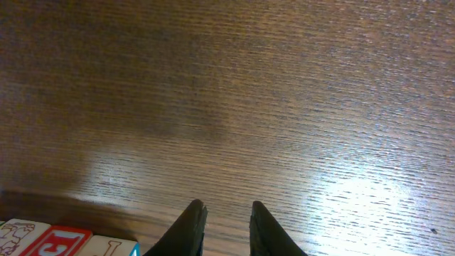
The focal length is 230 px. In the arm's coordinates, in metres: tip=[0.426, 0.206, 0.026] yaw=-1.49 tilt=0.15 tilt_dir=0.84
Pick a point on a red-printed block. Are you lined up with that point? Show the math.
Red-printed block: pixel (60, 242)
Spot straight below the gripper: (231, 171)
Offset right in the picture ≈ -0.106 m
Offset up in the picture ≈ -0.051 m
Picture right, in the arm's axes = (cos(yaw), sin(yaw)) = (cos(-1.49), sin(-1.49)) = (0.081, -0.997)
Picture up, in the arm's axes = (-sin(yaw), cos(yaw)) = (0.997, 0.081)
Move = offset right · picture right + offset up · picture up = -0.106 · (0.081, -0.997) + (-0.051) · (0.997, 0.081) = (-0.059, 0.102) m
Target = tip + move = (0.426, 0.206) + (-0.059, 0.102) = (0.367, 0.308) m
Length of the move = √((-0.059)² + 0.102²) = 0.118 m
Lined up (within 0.02 m)? 0.118 ≥ 0.02, so no
